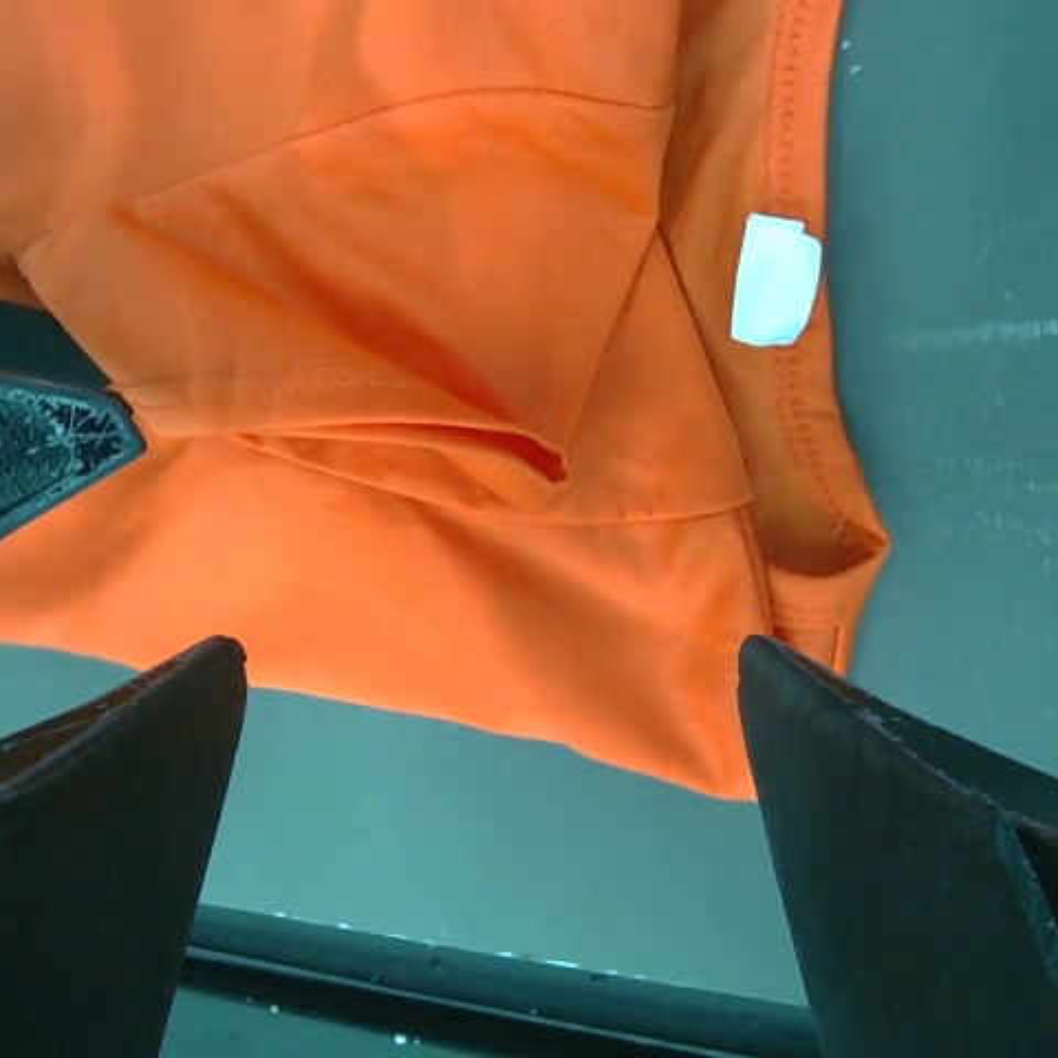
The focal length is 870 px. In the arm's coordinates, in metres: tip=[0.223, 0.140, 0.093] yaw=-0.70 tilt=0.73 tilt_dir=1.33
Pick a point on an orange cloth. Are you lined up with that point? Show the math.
Orange cloth: at (391, 254)
Going straight down, the gripper lands at: (598, 558)
Offset right in the image: about -0.053 m
Offset up in the image: about 0.073 m
Image right, in the arm's axes = (cos(yaw), sin(yaw)) = (cos(-0.70), sin(-0.70)) = (0.765, -0.644)
Image up, in the arm's axes = (-sin(yaw), cos(yaw)) = (0.644, 0.765)
Move = offset right * image right + offset up * image up = -0.053 * (0.765, -0.644) + 0.073 * (0.644, 0.765) = (0.006, 0.090) m
Target = tip + move = (0.223, 0.140) + (0.006, 0.090) = (0.229, 0.230) m
Length of the move = sqrt(0.006^2 + 0.090^2) = 0.090 m
Lined up (within 0.02 m)? 0.090 >= 0.02, so no
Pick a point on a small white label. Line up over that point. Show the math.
Small white label: at (779, 265)
Going straight down, the gripper lands at: (598, 558)
Offset right in the image: about 0.038 m
Offset up in the image: about 0.068 m
Image right, in the arm's axes = (cos(yaw), sin(yaw)) = (cos(-0.70), sin(-0.70)) = (0.765, -0.644)
Image up, in the arm's axes = (-sin(yaw), cos(yaw)) = (0.644, 0.765)
Move = offset right * image right + offset up * image up = 0.038 * (0.765, -0.644) + 0.068 * (0.644, 0.765) = (0.073, 0.028) m
Target = tip + move = (0.223, 0.140) + (0.073, 0.028) = (0.296, 0.168) m
Length of the move = sqrt(0.073^2 + 0.028^2) = 0.078 m
Lined up before the move (within 0.02 m)? 0.078 >= 0.02, so no
